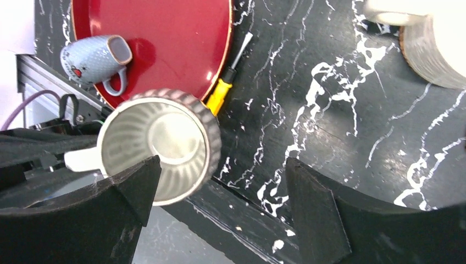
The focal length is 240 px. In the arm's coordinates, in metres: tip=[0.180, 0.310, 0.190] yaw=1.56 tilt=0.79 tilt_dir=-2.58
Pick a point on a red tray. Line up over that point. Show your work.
Red tray: at (175, 31)
Going straight down, the gripper lands at: (291, 119)
Error right in the picture: about -0.171 m
Error up in the picture: about 0.116 m
Picture right, in the arm's axes = (cos(yaw), sin(yaw)) = (cos(1.56), sin(1.56)) = (0.011, 1.000)
Picture up, in the arm's axes = (-sin(yaw), cos(yaw)) = (-1.000, 0.011)
Move = error right * picture right + error up * picture up = -0.171 * (0.011, 1.000) + 0.116 * (-1.000, 0.011) = (-0.118, -0.170) m
New position = tip + move = (0.180, 0.310) + (-0.118, -0.170) = (0.062, 0.140) m
Length of the move = sqrt((-0.118)^2 + (-0.170)^2) = 0.207 m
Lined up before moving (within 0.02 m)? 0.207 >= 0.02, so no
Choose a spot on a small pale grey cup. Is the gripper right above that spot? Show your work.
Small pale grey cup: at (96, 57)
Going straight down, the gripper lands at: (291, 119)
Error right in the picture: about -0.274 m
Error up in the picture: about 0.081 m
Picture right, in the arm's axes = (cos(yaw), sin(yaw)) = (cos(1.56), sin(1.56)) = (0.011, 1.000)
Picture up, in the arm's axes = (-sin(yaw), cos(yaw)) = (-1.000, 0.011)
Move = error right * picture right + error up * picture up = -0.274 * (0.011, 1.000) + 0.081 * (-1.000, 0.011) = (-0.084, -0.273) m
New position = tip + move = (0.180, 0.310) + (-0.084, -0.273) = (0.096, 0.037) m
Length of the move = sqrt((-0.084)^2 + (-0.273)^2) = 0.286 m
Lined up (within 0.02 m)? 0.286 >= 0.02, so no
